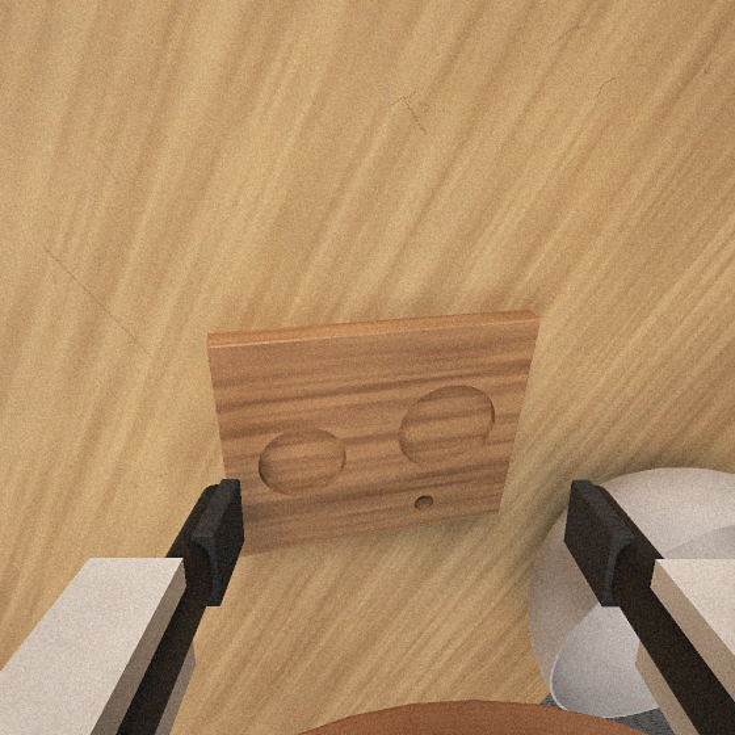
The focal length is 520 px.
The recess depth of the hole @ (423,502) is 0.6cm.
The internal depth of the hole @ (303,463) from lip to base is 0.4cm.
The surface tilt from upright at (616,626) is 35°.
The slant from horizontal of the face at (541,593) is 72°.
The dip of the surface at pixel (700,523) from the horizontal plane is 88°.
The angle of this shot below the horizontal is 56°.
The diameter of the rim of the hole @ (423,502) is 0.8cm.
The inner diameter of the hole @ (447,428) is 3.7cm.
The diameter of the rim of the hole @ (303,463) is 3.0cm.
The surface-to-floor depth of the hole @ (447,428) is 0.3cm.
